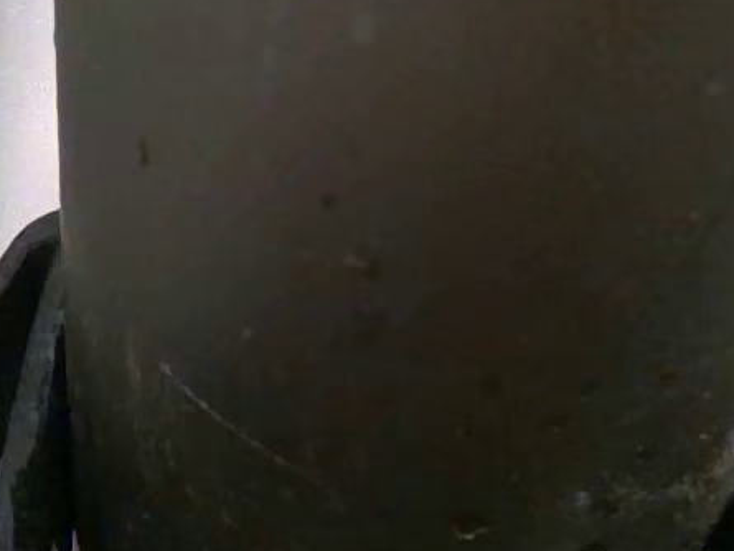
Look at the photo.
Prompt: Give me the direct distance from the spot at pixel column 414, row 122 to the cup at column 495, row 170. (in centimetres)
Response: 0.5 centimeters

Prompt: Assess if the spot at pixel column 259, row 540 is at a larger distance from the camera than the cup at column 495, row 170. Answer yes or no.
Response: yes

Prompt: If I'm looking through this camera, how far away is the spot at pixel column 203, row 223, in centimetres?
Response: 6.0 centimeters

Prompt: Please estimate how far the spot at pixel column 683, row 40 lies from the spot at pixel column 203, row 223. (in centimetres)
Response: 2.7 centimeters

Prompt: At what distance from the camera does the spot at pixel column 142, row 238 appear, in centimetres?
Response: 6.5 centimeters

Prompt: What's the depth of the spot at pixel column 317, row 330 in this frame, in centimetres?
Response: 6.1 centimeters

